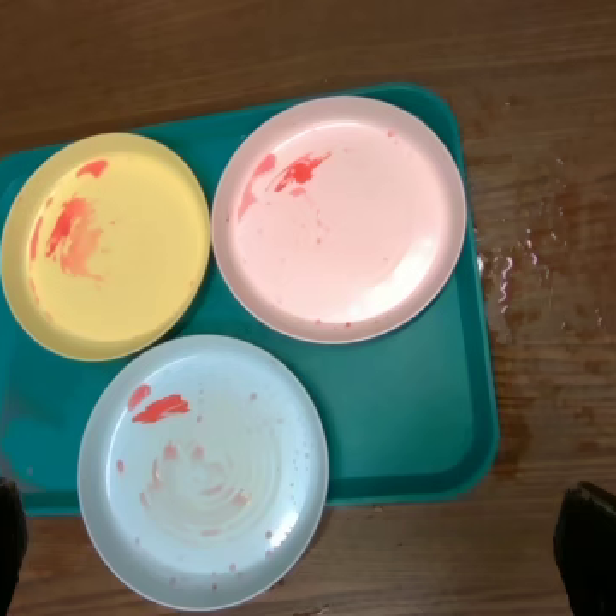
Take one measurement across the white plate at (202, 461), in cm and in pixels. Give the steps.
Physical size: about 18.5 cm
Opposite edges: (79, 473), (327, 473)
Apparent size = 327 - 79 = 248 px
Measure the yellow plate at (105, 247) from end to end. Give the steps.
Physical size: about 18.5 cm
Opposite edges: (105, 136), (105, 358)
Apparent size = 358 - 136 = 222 px
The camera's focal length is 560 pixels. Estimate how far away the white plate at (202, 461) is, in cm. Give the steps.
Distance from the camera = focal length * physical size / apparent size = 560 * 18.5 / 248 = 41.8 cm
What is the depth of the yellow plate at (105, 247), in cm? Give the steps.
Distance from the camera = focal length * physical size / apparent size = 560 * 18.5 / 222 = 46.7 cm
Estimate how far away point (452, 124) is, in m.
0.41
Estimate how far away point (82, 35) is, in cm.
50.3
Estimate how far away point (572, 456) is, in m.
0.37
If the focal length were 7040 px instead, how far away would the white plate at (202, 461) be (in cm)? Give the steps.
Distance from the camera = focal length * physical size / apparent size = 7040 * 18.5 / 248 = 525.2 cm
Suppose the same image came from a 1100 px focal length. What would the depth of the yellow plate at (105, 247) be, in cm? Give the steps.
Distance from the camera = focal length * physical size / apparent size = 1100 * 18.5 / 222 = 91.7 cm
